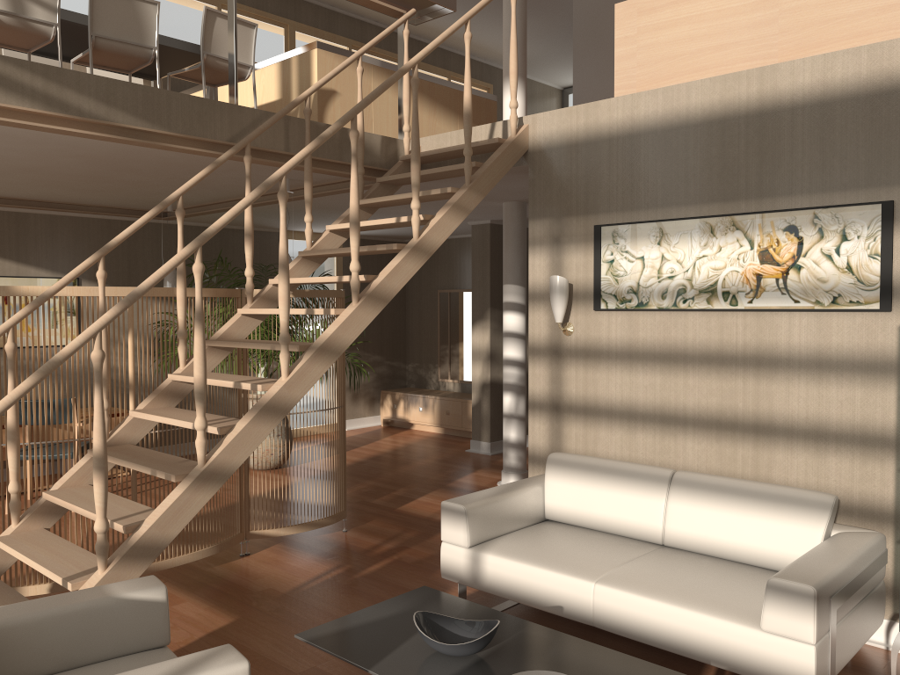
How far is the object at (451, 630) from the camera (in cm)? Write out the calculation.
Edges: (413, 619), (497, 628)
Real size ≈ 30.1 cm
Apparent size = sqrt((497 - 413)^2 + (628 - 619)^2) = 84 px
Focal length ≈ 780 px
Distance = focal length * real size / apparent size = 780 * 30.1 / 84 = 279.5 cm
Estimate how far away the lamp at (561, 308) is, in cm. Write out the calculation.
Edges: (560, 275), (564, 334)
Real size ≈ 34.3 cm
Apparent size = sqrt((564 - 560)^2 + (334 - 275)^2) = 59 px
Distance = focal length * real size / apparent size = 780 * 34.3 / 59 = 453.5 cm
